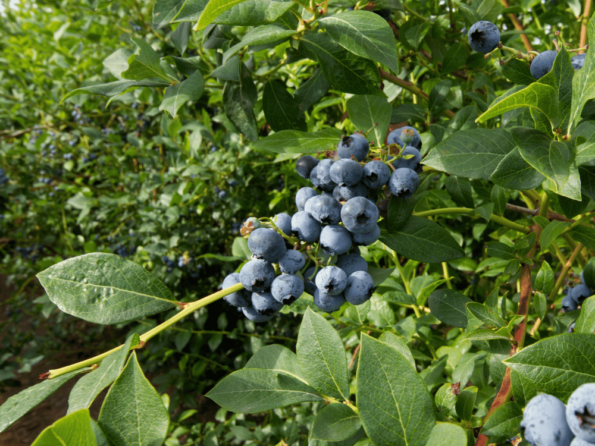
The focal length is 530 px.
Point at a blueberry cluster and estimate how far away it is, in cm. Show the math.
Location: (325, 228)
Edge pixels: (247, 316), (413, 128)
Apparent span = √((413 - 247)² + (316 - 128)²) = 251 px
Actual span ≈ 10.9 cm
Distance = focal length · actual span / apparent span = 530 · 10.9 / 251 = 23.0 cm
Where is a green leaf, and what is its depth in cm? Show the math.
Location: (105, 288)
Edge pixels: (37, 276), (175, 300)
Apparent span = √((175 - 37)² + (300 - 276)²) = 140 px
Actual span ≈ 5.9 cm
Distance = focal length · actual span / apparent span = 530 · 5.9 / 140 = 22.3 cm
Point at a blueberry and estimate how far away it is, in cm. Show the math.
Location: (266, 244)
Edge pixels: (250, 234), (283, 254)
Apparent span = √((283 - 250)² + (254 - 234)²) = 39 px
Actual span ≈ 1.6 cm
Distance = focal length · actual span / apparent span = 530 · 1.6 / 39 = 21.7 cm
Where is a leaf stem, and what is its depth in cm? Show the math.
Location: (151, 332)
Edge pixels: (49, 378), (242, 285)
Apparent span = √((242 - 49)² + (378 - 285)²) = 214 px
Actual span ≈ 8.8 cm
Distance = focal length · actual span / apparent span = 530 · 8.8 / 214 = 21.8 cm
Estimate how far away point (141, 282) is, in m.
0.23
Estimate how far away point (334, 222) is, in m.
0.23
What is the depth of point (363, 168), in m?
0.23
